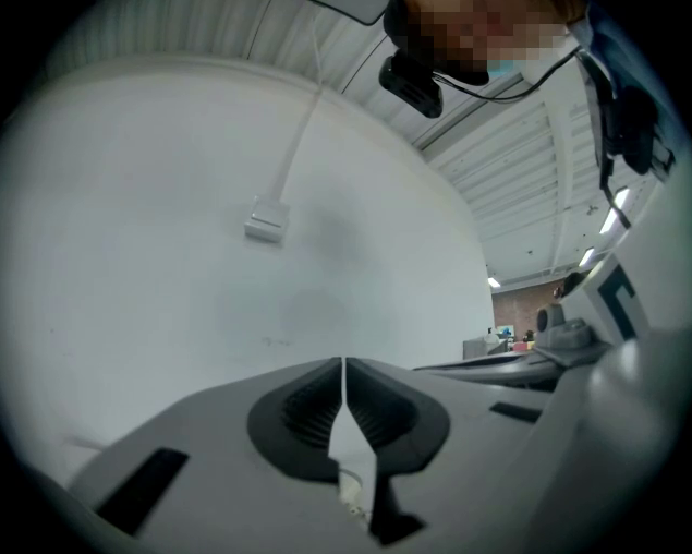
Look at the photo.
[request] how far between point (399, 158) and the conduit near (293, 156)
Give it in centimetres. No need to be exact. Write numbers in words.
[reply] Seventy-eight centimetres.
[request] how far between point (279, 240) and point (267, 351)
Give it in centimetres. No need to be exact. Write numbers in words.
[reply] Twenty-five centimetres.
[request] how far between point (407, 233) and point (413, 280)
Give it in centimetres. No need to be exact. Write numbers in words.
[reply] Twenty-one centimetres.
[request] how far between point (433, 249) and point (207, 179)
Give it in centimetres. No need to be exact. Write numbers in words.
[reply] Ninety-four centimetres.
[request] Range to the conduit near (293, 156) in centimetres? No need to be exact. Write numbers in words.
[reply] Forty-six centimetres.
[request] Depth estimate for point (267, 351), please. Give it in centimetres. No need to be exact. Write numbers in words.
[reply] Thirty centimetres.
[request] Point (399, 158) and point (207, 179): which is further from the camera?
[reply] Point (399, 158).
